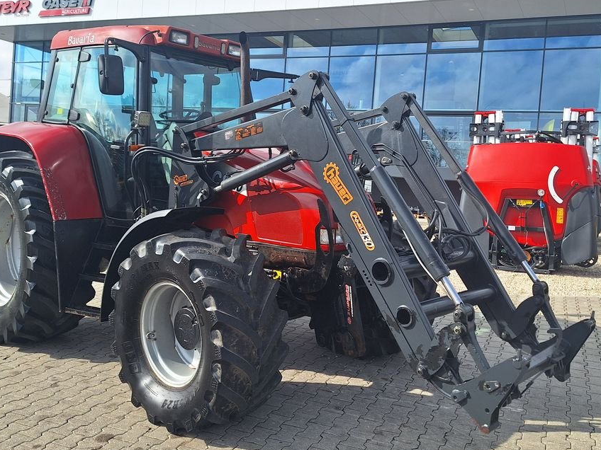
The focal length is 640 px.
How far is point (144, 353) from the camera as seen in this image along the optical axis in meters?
4.09

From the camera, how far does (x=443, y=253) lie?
405 cm

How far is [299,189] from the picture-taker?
167 inches

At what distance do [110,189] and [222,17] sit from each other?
17.6m

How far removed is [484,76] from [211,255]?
58.8 feet

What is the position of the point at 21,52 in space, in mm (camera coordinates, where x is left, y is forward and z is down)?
(12129, 27652, -7512)

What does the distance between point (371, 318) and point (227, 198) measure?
5.09 feet

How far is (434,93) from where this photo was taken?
20516 millimetres

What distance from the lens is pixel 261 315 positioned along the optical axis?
11.9ft

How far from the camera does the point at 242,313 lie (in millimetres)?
3581

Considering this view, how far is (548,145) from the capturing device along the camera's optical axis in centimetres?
1013

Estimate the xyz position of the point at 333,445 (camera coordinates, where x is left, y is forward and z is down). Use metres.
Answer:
(-0.19, 3.79, 1.28)

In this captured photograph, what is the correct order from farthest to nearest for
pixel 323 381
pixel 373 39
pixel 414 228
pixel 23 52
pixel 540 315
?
pixel 23 52 > pixel 373 39 > pixel 540 315 > pixel 323 381 > pixel 414 228

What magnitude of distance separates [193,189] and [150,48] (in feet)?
4.11

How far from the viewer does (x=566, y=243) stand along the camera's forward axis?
10.3m

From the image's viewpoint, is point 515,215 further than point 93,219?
Yes

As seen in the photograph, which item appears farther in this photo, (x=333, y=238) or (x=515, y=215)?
(x=515, y=215)

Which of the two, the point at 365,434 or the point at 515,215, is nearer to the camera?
the point at 365,434

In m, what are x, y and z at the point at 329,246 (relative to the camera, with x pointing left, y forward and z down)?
(-0.19, 4.15, 0.14)

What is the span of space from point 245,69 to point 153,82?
2.46 ft

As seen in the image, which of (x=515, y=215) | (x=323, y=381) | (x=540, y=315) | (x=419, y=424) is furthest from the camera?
(x=515, y=215)

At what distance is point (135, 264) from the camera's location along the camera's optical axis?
156 inches

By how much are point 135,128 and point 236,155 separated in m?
0.93
